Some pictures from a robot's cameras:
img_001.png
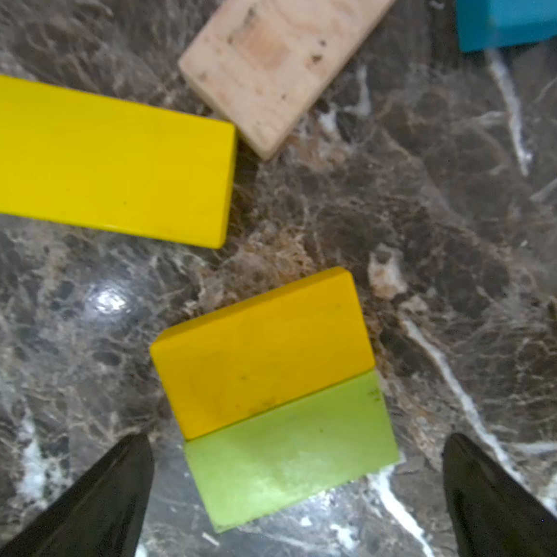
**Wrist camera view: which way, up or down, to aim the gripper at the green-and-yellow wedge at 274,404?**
up

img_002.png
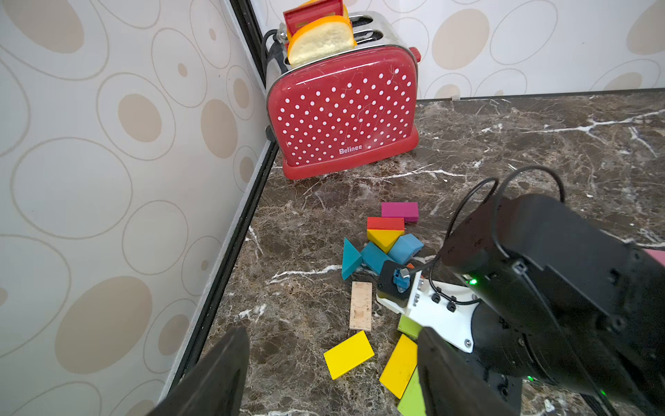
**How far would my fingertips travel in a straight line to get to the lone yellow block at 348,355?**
24.0 centimeters

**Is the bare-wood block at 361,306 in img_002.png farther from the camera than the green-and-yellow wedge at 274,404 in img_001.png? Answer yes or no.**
yes

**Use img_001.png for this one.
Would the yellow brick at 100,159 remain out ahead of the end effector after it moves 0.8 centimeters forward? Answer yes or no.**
yes

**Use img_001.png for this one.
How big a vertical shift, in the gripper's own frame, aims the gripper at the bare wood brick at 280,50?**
up by 9.7 centimeters

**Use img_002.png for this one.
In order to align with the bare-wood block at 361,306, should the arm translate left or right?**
right

